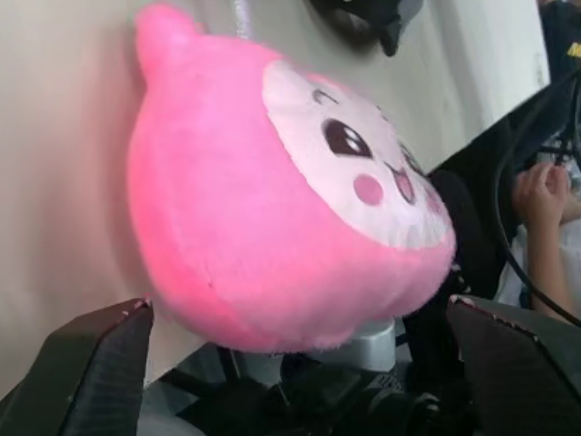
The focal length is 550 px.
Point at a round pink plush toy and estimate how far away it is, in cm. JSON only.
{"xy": [291, 224], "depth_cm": 11.5}
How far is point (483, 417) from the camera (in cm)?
9.1
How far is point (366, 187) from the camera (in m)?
0.129
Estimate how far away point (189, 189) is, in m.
0.116
